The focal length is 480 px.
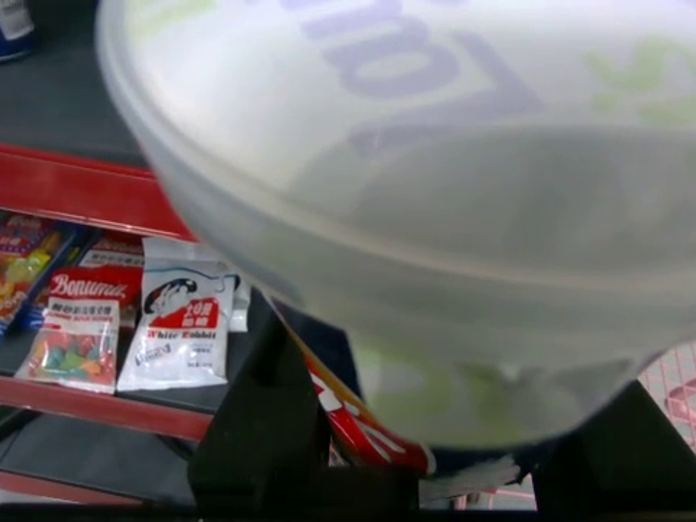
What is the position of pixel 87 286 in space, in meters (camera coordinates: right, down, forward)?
(-0.354, 0.035, 0.667)

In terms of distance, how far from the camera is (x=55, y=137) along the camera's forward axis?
0.959 ft

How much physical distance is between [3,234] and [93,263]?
0.477ft

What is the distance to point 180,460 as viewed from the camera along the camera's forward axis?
945 millimetres

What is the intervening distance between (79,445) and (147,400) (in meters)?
0.476

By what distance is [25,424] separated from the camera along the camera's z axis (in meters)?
0.988

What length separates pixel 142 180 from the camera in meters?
0.279

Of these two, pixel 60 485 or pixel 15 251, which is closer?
pixel 15 251

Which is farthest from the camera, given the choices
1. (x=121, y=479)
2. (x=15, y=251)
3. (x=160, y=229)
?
(x=121, y=479)

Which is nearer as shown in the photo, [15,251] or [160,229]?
[160,229]

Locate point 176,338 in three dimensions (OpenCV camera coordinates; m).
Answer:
(-0.224, 0.102, 0.634)

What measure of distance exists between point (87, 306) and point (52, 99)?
401 mm

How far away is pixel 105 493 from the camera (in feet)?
3.019

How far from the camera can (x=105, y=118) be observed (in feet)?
1.005

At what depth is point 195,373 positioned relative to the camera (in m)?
0.623

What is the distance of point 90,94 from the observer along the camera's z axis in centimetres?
32.3

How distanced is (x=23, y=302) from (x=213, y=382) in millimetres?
286

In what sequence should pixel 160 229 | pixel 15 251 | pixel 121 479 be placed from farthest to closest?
pixel 121 479, pixel 15 251, pixel 160 229

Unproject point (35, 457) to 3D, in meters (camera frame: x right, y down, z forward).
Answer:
(-0.603, 0.381, 0.954)

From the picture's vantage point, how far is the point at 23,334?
0.657 metres

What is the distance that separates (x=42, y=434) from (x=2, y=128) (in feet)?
2.937
